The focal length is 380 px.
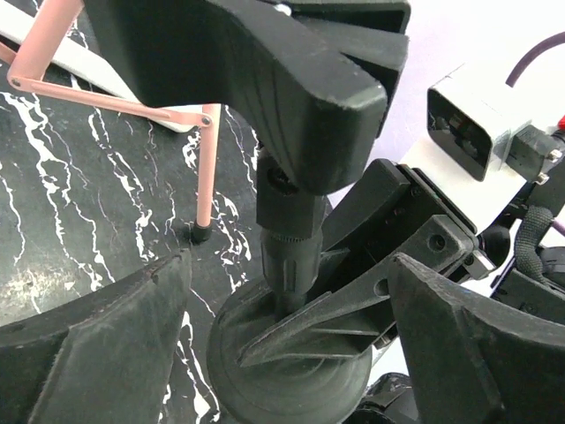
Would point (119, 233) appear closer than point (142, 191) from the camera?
Yes

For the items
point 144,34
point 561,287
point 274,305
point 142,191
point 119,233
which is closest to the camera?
point 144,34

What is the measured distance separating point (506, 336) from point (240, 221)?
0.401 meters

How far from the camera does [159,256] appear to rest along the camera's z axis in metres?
0.364

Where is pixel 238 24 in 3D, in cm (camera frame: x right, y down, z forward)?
(-0.9, -3.7, 7.6)

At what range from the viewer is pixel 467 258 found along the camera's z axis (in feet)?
0.603

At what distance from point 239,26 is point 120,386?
8.8cm

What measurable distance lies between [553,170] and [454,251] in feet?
0.346

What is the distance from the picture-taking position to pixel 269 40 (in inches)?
2.86

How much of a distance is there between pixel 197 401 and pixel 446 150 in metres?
0.292

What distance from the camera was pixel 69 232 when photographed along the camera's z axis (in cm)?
31.2

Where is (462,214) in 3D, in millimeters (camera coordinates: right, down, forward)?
(92, 1, 191)

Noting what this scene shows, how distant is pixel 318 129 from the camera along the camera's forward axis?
0.070 metres

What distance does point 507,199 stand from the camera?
185 mm

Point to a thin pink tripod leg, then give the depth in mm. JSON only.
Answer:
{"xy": [204, 169], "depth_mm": 322}

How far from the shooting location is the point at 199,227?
0.382 m

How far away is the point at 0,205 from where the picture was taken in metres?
0.284

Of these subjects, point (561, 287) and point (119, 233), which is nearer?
point (561, 287)
